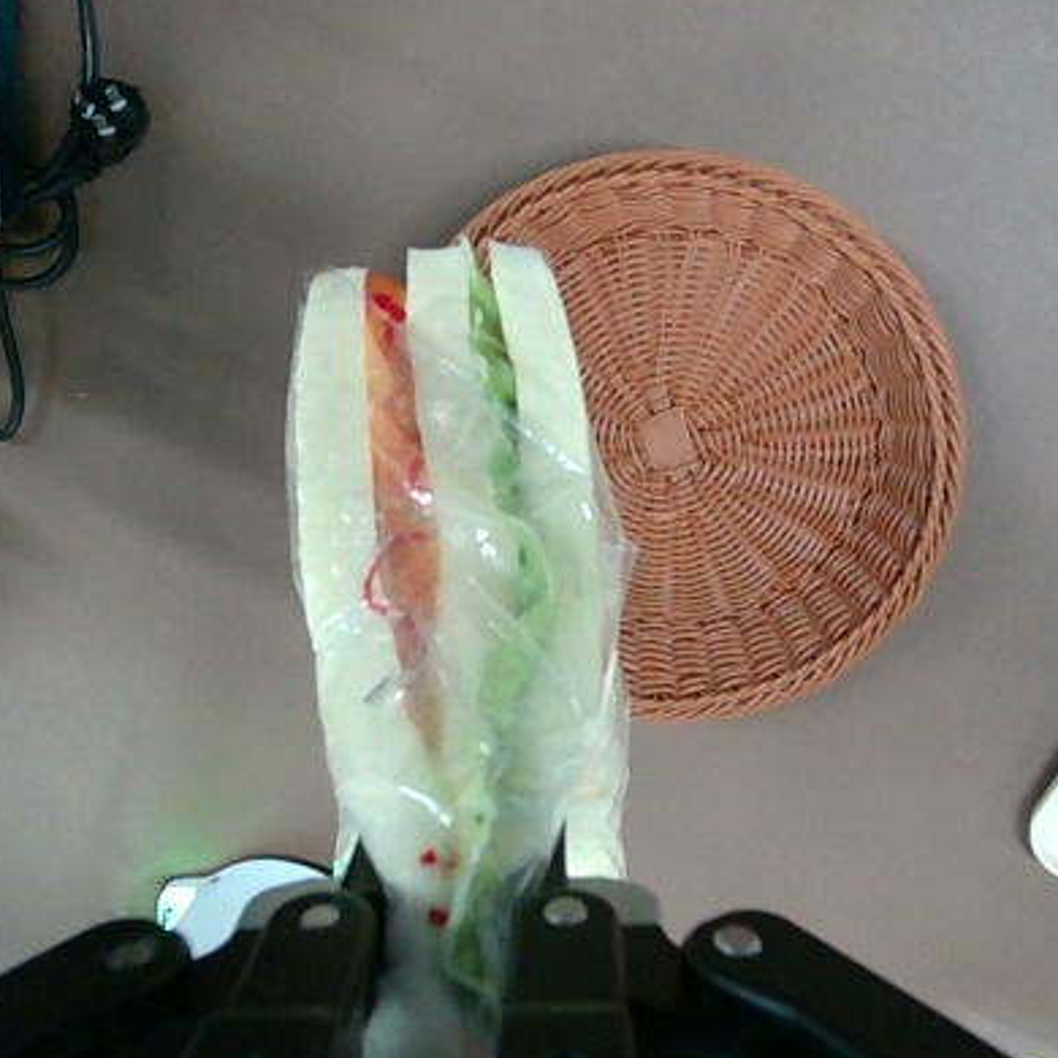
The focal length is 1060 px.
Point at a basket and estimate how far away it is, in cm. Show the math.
Pixel: (771, 389)
Edge pixels: (660, 153), (841, 671)
Size in the image = √((841 − 660)² + (671 − 153)²) = 549 px
True size ≈ 27.6 cm
Distance = focal length × true size / size in the image = 1060 × 27.6 / 549 = 53.3 cm
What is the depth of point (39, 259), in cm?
60.4
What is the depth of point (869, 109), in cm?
51.0
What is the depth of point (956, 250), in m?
0.524
